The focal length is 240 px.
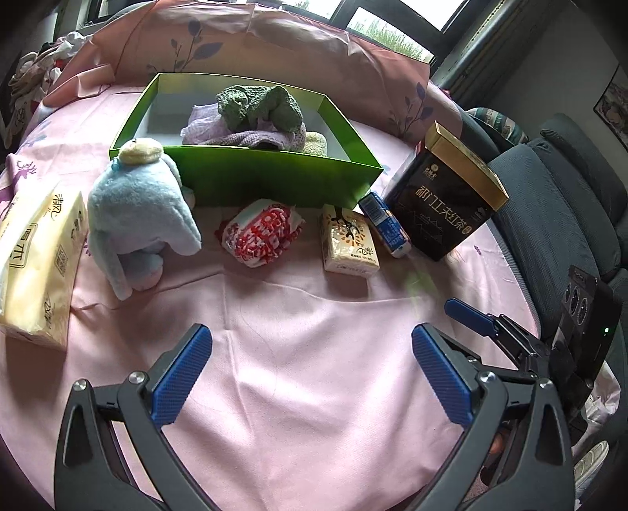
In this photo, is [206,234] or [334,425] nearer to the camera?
[334,425]

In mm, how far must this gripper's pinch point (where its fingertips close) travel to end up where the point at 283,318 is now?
63

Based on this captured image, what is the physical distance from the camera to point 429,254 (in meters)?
0.318

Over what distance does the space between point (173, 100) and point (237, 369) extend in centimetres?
35.4

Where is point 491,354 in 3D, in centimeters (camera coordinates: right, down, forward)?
(26.2, 14.4, 26.3)

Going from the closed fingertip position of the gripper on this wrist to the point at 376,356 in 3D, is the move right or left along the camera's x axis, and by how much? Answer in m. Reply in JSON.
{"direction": "right", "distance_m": 0.055}

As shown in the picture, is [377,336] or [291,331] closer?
[291,331]

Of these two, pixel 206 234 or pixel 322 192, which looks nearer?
pixel 206 234

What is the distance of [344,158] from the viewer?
30.5 centimetres

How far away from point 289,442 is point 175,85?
16.54 inches

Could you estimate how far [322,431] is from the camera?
141 mm

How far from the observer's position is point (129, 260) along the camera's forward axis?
0.134 metres

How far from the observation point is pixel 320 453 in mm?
131

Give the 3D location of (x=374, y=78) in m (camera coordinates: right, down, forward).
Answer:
(0.150, -0.452, 0.472)

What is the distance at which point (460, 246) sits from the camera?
384 millimetres

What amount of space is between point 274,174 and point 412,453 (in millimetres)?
286

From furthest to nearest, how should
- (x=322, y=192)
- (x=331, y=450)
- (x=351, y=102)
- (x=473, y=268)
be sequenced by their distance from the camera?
1. (x=351, y=102)
2. (x=473, y=268)
3. (x=322, y=192)
4. (x=331, y=450)

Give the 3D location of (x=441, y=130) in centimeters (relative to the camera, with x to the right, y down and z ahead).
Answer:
(15.5, -15.5, 23.5)

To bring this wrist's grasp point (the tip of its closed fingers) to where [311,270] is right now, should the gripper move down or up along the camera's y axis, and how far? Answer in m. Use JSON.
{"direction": "up", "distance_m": 0.023}

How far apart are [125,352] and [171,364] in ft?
0.296

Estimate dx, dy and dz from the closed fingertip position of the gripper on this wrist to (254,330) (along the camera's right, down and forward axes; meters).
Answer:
(-0.045, 0.020, 0.040)

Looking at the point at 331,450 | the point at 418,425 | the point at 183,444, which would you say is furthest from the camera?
the point at 418,425

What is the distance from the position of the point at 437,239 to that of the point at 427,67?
1.843 feet

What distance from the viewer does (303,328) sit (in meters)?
0.188

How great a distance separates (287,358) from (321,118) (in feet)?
1.160

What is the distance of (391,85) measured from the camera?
1.621 feet

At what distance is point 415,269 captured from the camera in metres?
0.288
